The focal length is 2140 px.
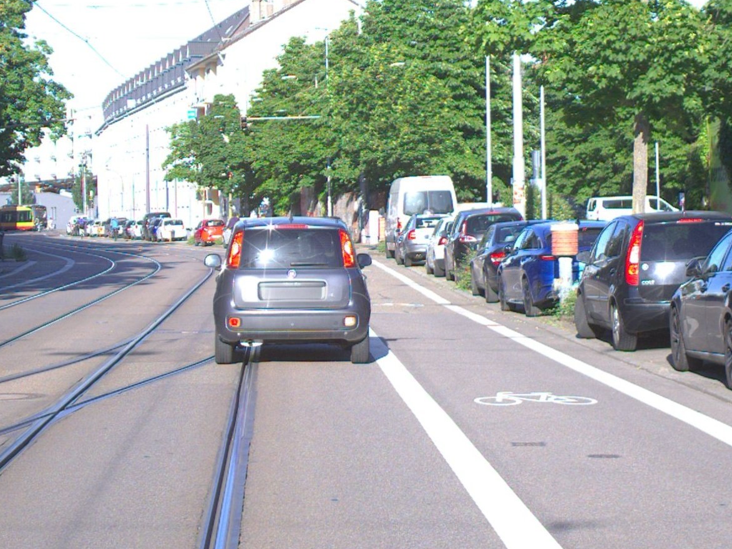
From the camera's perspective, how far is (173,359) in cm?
2279

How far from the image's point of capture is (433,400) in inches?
694

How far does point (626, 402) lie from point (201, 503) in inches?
269

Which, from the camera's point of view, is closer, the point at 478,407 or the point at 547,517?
the point at 547,517

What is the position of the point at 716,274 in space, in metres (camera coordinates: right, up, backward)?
(3.22, 0.00, -19.77)

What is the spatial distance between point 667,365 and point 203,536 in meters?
11.8

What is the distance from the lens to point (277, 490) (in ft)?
39.3

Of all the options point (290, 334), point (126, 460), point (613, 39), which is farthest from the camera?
point (613, 39)

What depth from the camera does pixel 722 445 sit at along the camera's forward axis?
14173 millimetres

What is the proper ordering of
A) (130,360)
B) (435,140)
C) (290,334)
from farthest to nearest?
1. (435,140)
2. (130,360)
3. (290,334)

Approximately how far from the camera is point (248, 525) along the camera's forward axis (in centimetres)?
1055

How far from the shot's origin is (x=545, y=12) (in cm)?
2902

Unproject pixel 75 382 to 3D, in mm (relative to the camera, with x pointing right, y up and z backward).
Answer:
(-2711, -996, -19909)

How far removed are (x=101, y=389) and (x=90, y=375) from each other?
1303 millimetres

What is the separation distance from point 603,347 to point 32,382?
8003 mm

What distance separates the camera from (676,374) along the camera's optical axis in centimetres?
2080

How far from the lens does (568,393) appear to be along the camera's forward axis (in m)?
18.3

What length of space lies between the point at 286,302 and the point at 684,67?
8.67m

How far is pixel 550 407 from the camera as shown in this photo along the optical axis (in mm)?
17016

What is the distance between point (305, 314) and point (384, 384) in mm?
1832

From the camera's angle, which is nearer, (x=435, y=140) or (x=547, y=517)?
(x=547, y=517)

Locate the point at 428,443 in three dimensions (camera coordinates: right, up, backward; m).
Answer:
(0.42, -1.12, -14.35)

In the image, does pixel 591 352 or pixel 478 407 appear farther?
pixel 591 352
